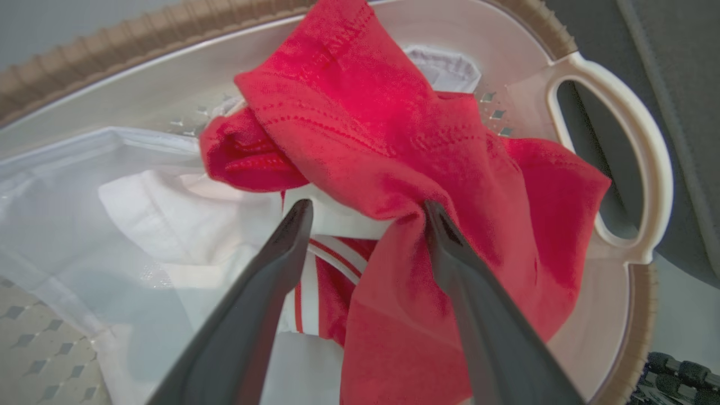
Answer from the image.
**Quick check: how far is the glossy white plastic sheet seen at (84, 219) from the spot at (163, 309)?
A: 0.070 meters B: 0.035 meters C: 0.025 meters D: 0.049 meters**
A

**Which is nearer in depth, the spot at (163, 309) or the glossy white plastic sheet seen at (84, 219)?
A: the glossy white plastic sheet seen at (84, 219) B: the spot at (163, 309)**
A

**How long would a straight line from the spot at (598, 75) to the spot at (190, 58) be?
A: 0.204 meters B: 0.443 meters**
A

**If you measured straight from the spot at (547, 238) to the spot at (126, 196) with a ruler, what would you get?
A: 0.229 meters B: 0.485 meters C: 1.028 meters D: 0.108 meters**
A

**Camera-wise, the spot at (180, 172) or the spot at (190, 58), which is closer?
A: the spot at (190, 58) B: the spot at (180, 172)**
A

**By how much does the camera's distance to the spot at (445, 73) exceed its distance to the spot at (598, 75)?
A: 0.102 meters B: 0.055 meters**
B

